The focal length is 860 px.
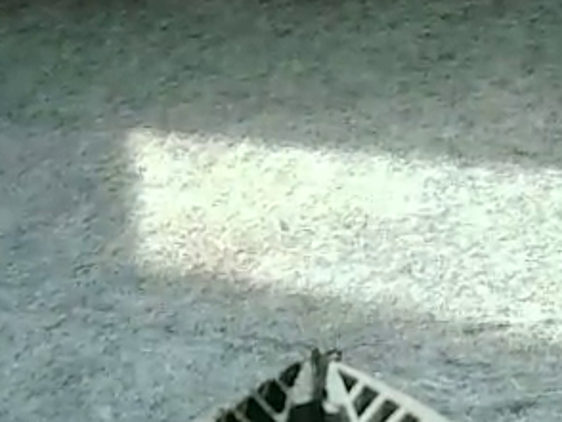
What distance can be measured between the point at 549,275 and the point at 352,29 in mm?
155

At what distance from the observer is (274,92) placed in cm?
33.8

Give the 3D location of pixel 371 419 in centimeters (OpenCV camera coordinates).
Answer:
(1.2, 2.8, 11.5)

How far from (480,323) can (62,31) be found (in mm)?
257

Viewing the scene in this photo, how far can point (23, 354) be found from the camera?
272 mm

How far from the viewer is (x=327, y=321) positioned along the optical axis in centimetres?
25.1

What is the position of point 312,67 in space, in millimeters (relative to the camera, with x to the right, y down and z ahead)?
(13, -57, 343)

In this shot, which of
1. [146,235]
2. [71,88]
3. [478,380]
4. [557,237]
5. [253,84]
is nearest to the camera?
[478,380]

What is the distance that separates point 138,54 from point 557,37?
17.5cm

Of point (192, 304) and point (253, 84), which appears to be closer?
point (192, 304)

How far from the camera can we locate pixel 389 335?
24.2 centimetres

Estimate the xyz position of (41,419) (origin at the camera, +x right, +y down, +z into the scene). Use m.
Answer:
(-0.068, 0.059, 0.252)

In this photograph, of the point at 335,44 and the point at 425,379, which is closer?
the point at 425,379

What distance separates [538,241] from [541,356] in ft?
0.137

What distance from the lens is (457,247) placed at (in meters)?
0.259

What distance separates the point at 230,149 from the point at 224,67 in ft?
0.175

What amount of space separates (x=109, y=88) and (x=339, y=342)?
0.172 meters

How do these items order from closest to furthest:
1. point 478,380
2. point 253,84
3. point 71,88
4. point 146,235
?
point 478,380 → point 146,235 → point 253,84 → point 71,88

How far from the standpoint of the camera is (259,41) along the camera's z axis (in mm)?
367

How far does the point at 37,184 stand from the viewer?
33.2cm

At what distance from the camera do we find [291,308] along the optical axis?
25.8cm

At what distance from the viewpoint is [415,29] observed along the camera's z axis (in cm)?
34.6

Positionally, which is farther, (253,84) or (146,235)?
(253,84)
